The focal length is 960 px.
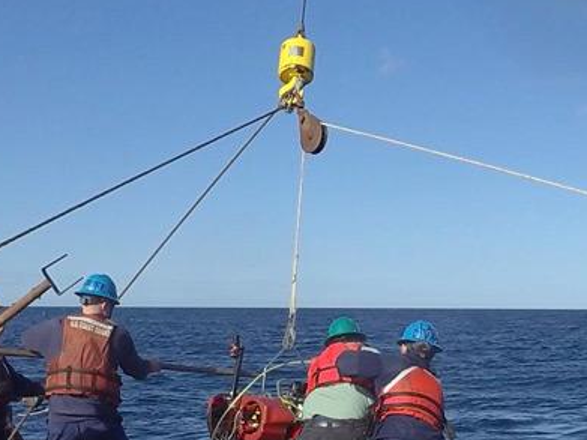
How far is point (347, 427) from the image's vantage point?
605 centimetres

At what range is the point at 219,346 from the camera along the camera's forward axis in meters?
50.5

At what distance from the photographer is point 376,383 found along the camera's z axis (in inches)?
235

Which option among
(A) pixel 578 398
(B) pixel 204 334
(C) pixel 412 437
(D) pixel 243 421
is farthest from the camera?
(B) pixel 204 334

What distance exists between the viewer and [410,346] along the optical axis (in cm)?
620

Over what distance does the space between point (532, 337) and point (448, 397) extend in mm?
38625

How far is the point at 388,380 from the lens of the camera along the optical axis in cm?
590

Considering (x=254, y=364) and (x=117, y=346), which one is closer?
(x=117, y=346)

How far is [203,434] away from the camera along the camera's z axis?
18651 mm

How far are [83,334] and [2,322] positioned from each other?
50 cm

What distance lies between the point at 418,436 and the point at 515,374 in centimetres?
2877

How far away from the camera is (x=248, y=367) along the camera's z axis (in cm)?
3433

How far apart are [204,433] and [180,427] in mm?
1061

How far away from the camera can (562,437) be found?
19456mm

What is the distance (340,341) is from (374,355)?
0.50 m

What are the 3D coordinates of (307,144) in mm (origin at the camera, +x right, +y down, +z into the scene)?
(87, -518, 6753)

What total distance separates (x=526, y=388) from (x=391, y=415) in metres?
24.2

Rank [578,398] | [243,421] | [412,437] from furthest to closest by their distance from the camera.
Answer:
[578,398] → [243,421] → [412,437]

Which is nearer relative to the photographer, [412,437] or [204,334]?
[412,437]

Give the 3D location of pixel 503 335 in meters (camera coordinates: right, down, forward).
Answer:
(13.88, 7.75, 66.40)

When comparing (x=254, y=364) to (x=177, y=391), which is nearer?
(x=177, y=391)

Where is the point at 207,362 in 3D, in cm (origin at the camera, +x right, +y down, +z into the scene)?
(-341, 570, 3825)

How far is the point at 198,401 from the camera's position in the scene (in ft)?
79.8
